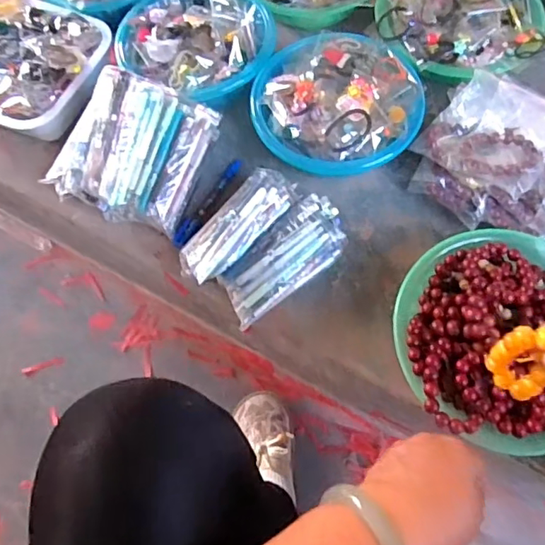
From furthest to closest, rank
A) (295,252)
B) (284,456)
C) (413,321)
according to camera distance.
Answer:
(284,456) → (295,252) → (413,321)

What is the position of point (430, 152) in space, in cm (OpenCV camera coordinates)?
(20.5, -15.7, 68.3)

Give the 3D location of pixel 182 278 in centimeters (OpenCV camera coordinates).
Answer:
(-11.5, 0.7, 71.4)

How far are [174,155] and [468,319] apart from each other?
39.6 cm

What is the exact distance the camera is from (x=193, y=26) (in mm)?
752

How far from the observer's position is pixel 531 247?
2.050ft

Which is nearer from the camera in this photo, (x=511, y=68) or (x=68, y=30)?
(x=511, y=68)

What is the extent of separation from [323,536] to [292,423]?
471mm

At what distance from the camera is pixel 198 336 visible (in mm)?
865

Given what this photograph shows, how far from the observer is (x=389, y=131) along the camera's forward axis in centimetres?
67.7

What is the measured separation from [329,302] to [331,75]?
304 mm

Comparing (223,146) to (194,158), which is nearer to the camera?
(194,158)

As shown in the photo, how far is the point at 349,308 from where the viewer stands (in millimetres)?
660

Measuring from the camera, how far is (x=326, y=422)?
0.794 meters

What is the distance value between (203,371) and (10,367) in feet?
0.961

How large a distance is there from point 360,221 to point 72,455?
0.464m

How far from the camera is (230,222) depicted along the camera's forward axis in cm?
65.5

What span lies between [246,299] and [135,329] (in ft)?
0.987

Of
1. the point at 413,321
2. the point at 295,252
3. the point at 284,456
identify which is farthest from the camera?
the point at 284,456

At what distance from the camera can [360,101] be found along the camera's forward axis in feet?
2.236

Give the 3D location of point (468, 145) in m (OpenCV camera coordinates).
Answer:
(0.249, -0.162, 0.663)

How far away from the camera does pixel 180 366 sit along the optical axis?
861mm

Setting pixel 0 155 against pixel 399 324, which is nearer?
pixel 399 324
